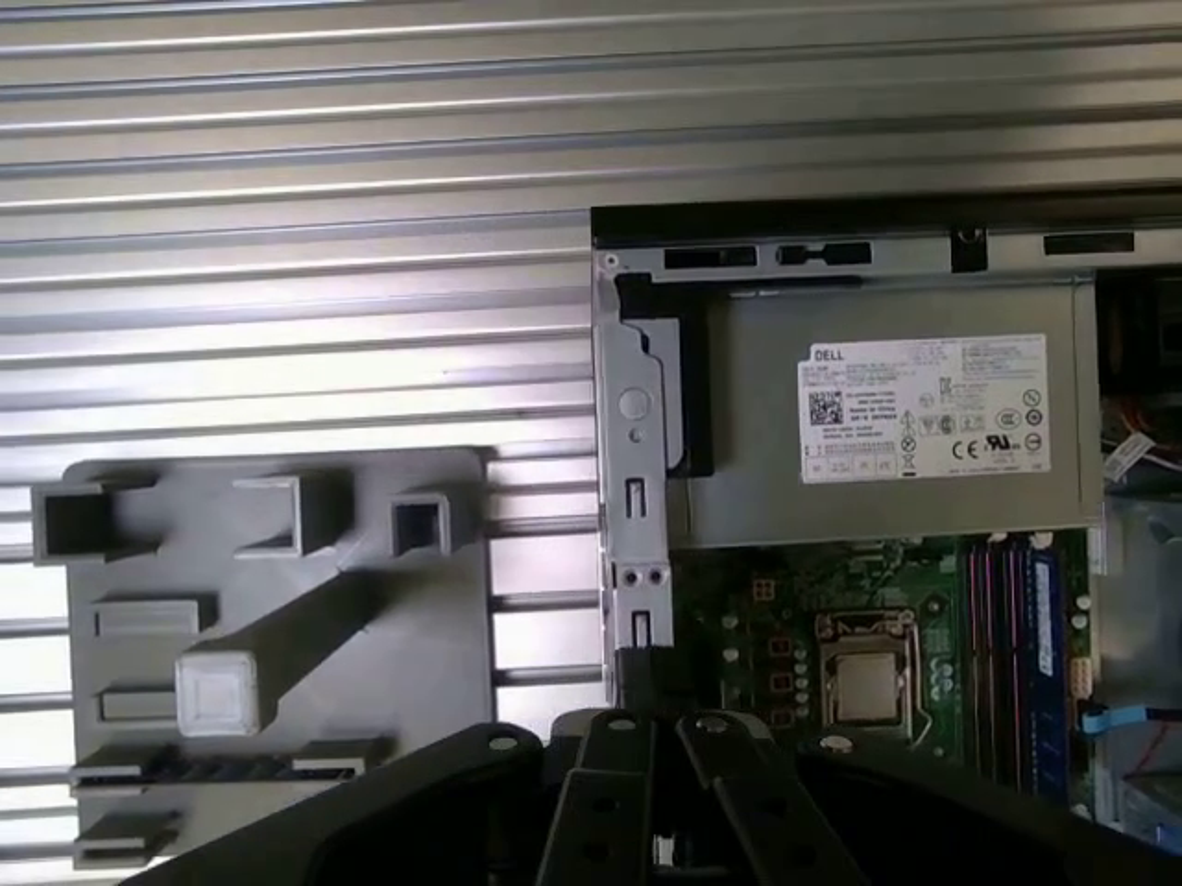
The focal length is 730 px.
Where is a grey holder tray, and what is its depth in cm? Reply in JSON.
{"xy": [281, 613], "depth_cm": 28.9}
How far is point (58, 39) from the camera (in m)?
0.375
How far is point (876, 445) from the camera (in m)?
0.223
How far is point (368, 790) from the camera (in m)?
0.096
